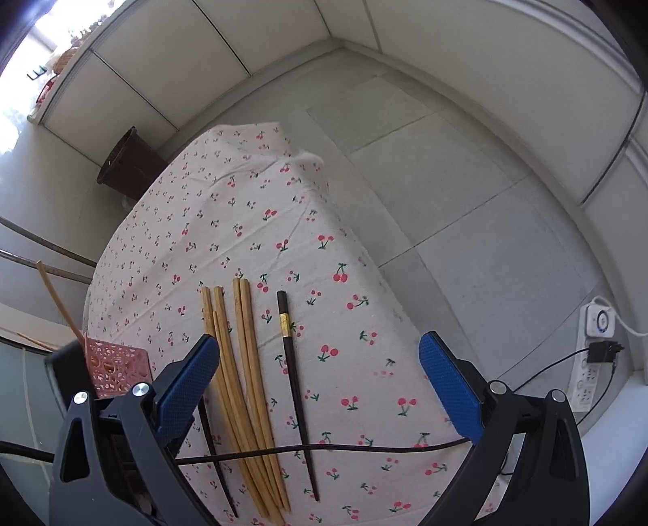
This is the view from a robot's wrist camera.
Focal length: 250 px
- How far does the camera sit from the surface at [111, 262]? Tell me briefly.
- Approximately 38.3 cm.
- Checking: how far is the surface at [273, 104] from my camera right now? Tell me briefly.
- 80.0 cm.
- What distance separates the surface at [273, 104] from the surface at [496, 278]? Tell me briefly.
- Just about 92.1 cm.
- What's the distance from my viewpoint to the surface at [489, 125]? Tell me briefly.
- 43.6 cm from the camera.
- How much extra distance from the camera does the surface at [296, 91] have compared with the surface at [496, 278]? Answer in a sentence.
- The surface at [296, 91] is farther by 40.5 cm.
